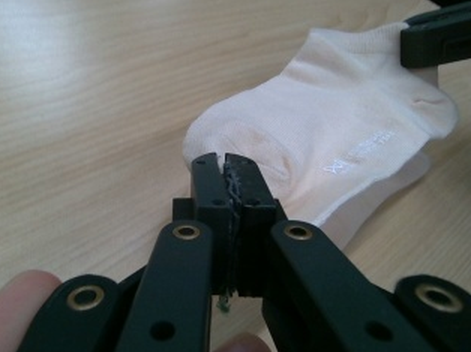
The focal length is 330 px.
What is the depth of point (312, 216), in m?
0.115
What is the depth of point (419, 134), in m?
0.162
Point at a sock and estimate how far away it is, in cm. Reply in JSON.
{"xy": [330, 126], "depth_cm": 15.5}
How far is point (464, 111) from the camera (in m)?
0.285
